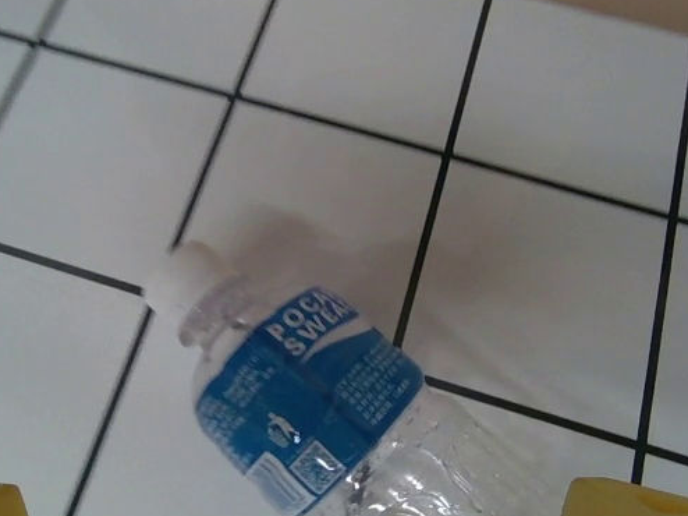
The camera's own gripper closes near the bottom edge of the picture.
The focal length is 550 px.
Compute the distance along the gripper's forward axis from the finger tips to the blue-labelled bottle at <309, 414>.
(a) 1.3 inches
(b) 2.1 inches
(b) 2.1 inches
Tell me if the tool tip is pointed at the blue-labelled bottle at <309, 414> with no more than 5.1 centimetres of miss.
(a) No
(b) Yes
(b) Yes
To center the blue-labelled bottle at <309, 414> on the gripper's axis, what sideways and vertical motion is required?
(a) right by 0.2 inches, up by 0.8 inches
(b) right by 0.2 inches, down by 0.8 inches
(b) right by 0.2 inches, down by 0.8 inches
